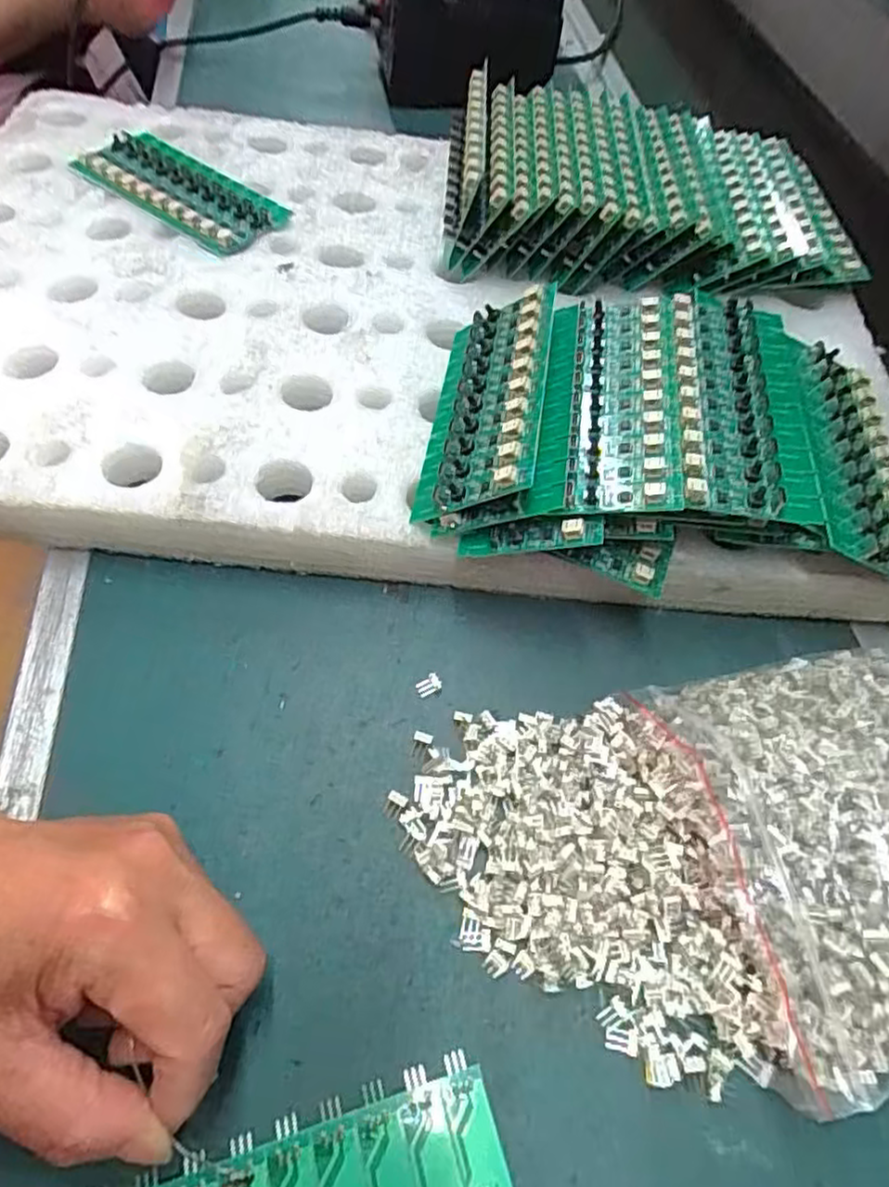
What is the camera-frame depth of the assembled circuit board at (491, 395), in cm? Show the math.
Opposite edges: (523, 294), (463, 528)
True size parallel to the image plane: about 11.6 cm
Size in pixels = sqrt((523 - 463)^2 + (528 - 294)^2) = 242 px
Focal length: about 690 px
Depth = focal length * true size / size in pixels = 690 * 11.6 / 242 = 33.1 cm
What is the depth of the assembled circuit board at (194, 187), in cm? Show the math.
Opposite edges: (92, 150), (258, 239)
True size parallel to the image plane: about 11.9 cm
Size in pixels = sqrt((258 - 92)^2 + (239 - 150)^2) = 188 px
Depth = focal length * true size / size in pixels = 690 * 11.9 / 188 = 43.7 cm
